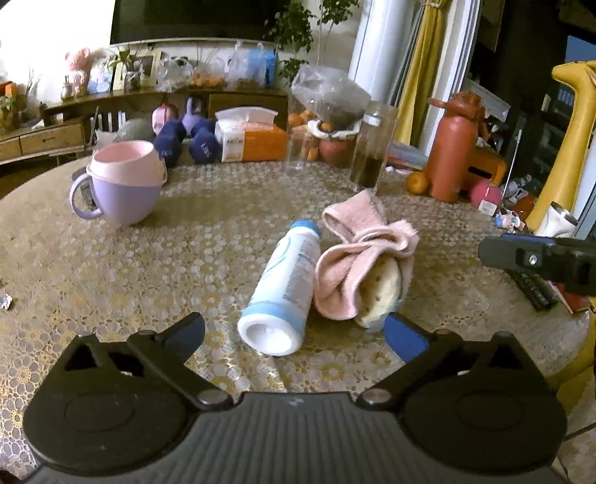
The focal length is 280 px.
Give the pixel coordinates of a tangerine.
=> (417, 182)
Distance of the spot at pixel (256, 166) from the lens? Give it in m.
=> 0.551
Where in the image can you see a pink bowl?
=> (123, 182)
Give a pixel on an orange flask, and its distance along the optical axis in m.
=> (451, 153), 0.533 meters
